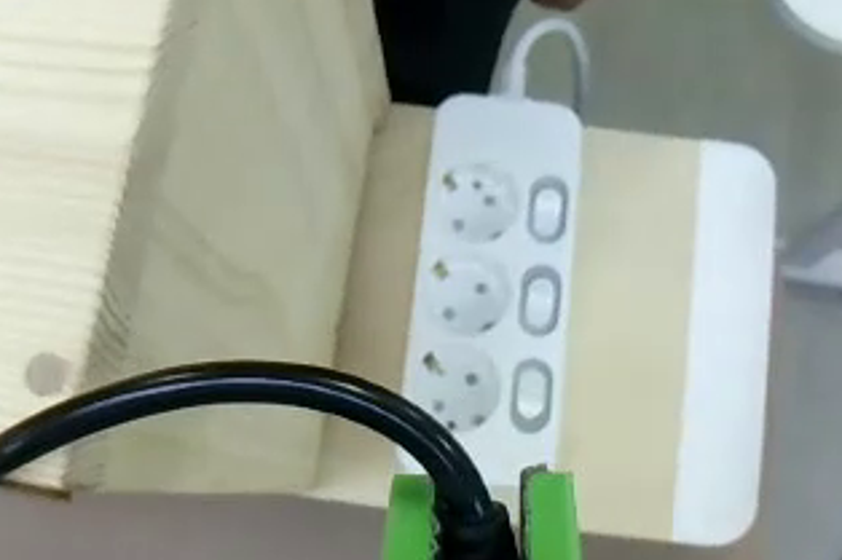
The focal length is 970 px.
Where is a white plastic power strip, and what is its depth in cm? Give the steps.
Position in the image: (486, 355)
Edges: (418, 284), (570, 299)
Span in the image = √((570 - 418)² + (299 - 284)²) = 153 px
Actual span ≈ 6.7 cm
Distance = focal length × actual span / span in the image = 970 × 6.7 / 153 = 42.5 cm
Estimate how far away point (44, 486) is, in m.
0.16
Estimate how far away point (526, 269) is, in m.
0.42
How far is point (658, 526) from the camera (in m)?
0.44
